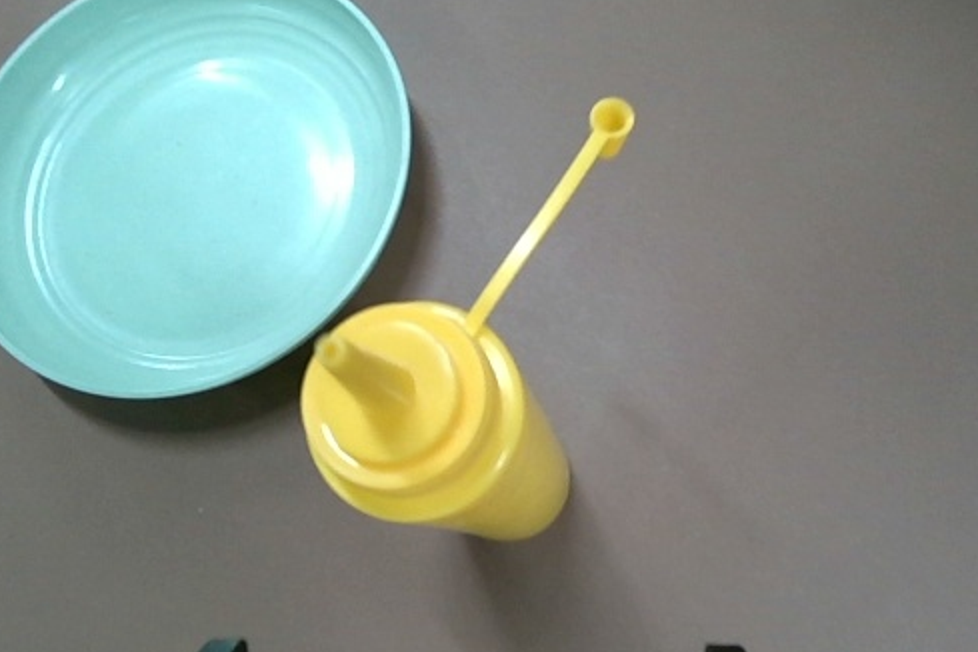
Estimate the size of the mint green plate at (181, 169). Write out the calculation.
Actual span ≈ 19.7 cm
Opposite edges: (7, 349), (352, 4)
Apparent span = √((352 - 7)² + (349 - 4)²) = 488 px
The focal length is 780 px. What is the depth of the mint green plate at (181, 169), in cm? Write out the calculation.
Distance = focal length · actual span / apparent span = 780 · 19.7 / 488 = 31.5 cm
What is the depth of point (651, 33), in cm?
33.5
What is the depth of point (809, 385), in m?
0.29
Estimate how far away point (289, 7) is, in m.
0.34
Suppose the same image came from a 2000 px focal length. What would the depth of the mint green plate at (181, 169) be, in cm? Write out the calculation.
Distance = focal length · actual span / apparent span = 2000 · 19.7 / 488 = 80.7 cm
